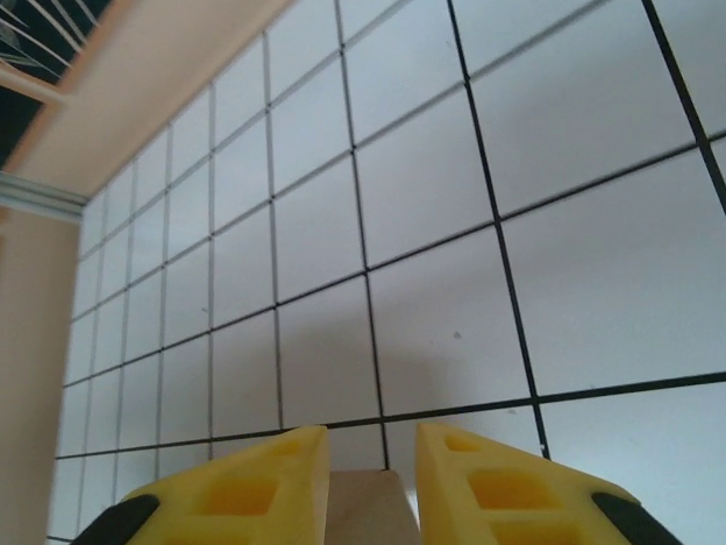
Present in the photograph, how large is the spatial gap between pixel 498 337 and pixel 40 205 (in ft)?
2.736

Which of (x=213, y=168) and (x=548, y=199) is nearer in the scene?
(x=548, y=199)

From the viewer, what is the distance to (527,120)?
0.263 metres

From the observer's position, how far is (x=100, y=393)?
58.9cm

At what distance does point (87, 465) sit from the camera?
1.884 feet

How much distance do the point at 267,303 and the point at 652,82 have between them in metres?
0.303

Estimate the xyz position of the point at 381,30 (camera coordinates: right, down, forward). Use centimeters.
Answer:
(1.4, -18.9, 36.1)

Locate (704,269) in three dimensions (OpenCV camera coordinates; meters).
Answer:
(0.146, -0.001, 0.195)

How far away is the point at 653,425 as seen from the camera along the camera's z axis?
19.6 centimetres

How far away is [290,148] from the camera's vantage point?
0.412 meters

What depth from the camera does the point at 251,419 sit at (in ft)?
1.232

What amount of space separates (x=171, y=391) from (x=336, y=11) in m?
0.400

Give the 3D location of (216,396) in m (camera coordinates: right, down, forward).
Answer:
(-0.133, 0.113, 0.415)

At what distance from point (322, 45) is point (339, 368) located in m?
0.281

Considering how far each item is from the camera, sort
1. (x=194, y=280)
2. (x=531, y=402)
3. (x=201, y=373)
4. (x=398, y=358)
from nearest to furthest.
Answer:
(x=531, y=402)
(x=398, y=358)
(x=201, y=373)
(x=194, y=280)

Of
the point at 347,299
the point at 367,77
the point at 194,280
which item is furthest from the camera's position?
the point at 194,280

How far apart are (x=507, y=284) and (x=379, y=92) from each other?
7.26 inches

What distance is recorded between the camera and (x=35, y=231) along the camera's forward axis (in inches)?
30.42

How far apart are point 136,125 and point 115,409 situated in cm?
39.0

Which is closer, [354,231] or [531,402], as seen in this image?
[531,402]

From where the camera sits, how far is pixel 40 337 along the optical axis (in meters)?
0.723

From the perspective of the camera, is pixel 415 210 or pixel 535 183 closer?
pixel 535 183

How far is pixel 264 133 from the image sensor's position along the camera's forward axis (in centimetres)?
44.4
